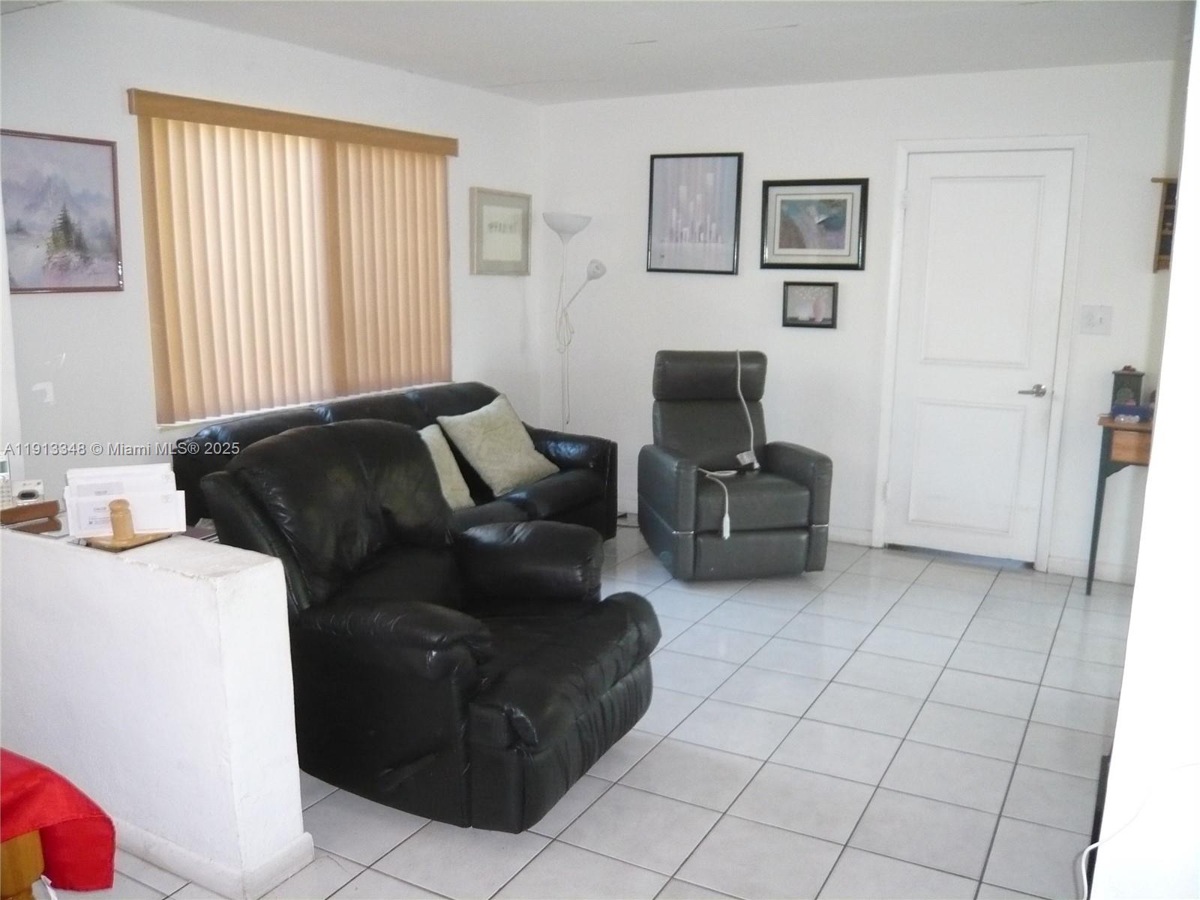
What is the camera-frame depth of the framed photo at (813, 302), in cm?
518.2
